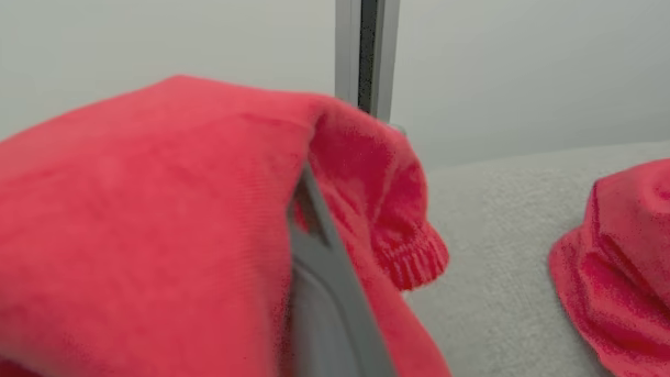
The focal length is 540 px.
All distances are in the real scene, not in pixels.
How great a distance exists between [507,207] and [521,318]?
0.320 ft

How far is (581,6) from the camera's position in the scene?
68.0cm

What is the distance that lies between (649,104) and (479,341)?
66.0 centimetres

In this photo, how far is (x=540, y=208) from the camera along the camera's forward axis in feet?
1.21

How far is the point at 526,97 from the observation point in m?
0.74

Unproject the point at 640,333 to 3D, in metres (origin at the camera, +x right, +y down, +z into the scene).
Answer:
(0.130, 0.062, 0.251)

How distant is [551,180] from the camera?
40.2 centimetres

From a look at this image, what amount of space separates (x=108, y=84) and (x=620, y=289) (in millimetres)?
513

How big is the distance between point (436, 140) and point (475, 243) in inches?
16.18

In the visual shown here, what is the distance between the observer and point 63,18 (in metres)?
0.52

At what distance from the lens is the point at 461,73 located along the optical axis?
69.2 centimetres

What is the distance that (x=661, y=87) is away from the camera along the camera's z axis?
786 mm

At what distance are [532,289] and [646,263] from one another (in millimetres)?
66

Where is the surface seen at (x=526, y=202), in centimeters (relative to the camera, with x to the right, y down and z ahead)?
(12.5, 0.9, 37.5)

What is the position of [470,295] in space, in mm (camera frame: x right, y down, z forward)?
(74, 58, 314)

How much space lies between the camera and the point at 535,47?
0.70 m

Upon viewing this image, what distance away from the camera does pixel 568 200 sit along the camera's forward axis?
375 millimetres
